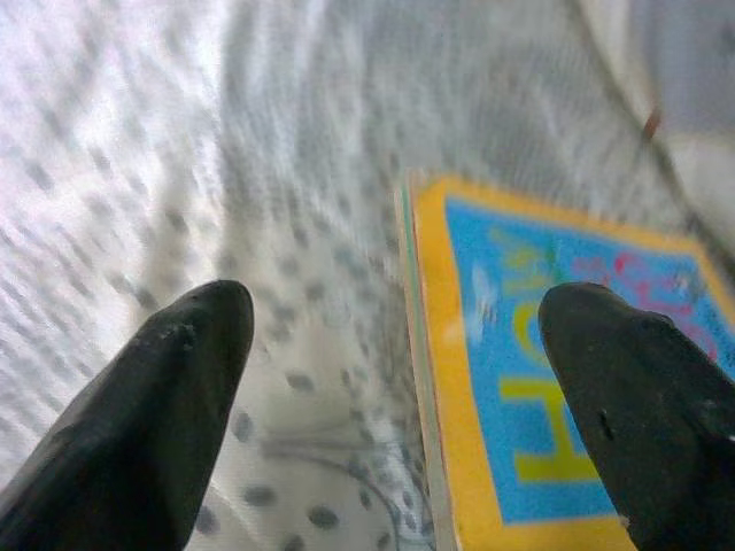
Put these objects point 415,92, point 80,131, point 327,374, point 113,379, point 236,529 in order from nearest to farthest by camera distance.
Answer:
1. point 113,379
2. point 236,529
3. point 327,374
4. point 80,131
5. point 415,92

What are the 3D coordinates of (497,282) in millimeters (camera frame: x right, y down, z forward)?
(56, 4, 203)

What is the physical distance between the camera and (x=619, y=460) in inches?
2.89

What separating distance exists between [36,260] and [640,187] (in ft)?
1.088

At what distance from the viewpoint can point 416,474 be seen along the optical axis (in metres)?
0.151

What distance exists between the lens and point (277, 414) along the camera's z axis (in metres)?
0.149

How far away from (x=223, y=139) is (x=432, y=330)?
0.127 meters

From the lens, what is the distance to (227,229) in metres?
0.184

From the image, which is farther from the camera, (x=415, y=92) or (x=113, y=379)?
(x=415, y=92)

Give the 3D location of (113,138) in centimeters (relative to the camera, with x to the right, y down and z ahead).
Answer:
(-10.8, -5.7, 19.6)

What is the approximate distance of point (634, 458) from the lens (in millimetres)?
70

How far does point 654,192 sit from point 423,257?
20.2 cm

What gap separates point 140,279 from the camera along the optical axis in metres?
0.162

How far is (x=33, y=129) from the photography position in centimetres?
18.8

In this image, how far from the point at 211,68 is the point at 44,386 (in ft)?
0.574

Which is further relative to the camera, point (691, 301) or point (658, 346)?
point (691, 301)

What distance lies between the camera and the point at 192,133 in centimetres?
20.9

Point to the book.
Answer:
(551, 380)
